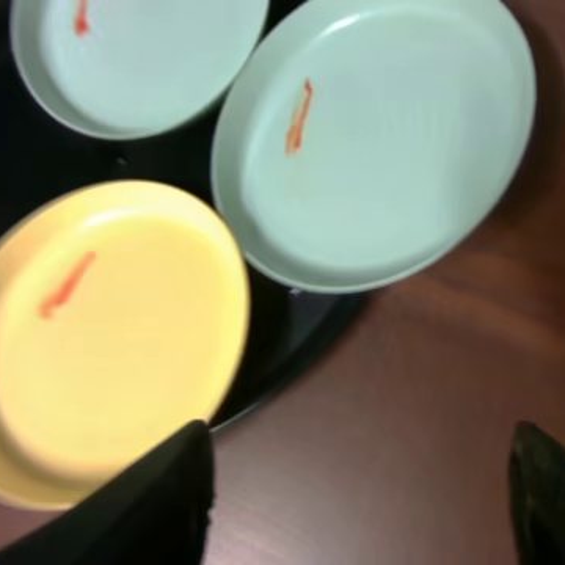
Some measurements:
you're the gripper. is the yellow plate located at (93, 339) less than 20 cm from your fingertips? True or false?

false

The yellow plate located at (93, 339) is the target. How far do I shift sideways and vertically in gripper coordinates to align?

left 15.6 cm; down 8.6 cm

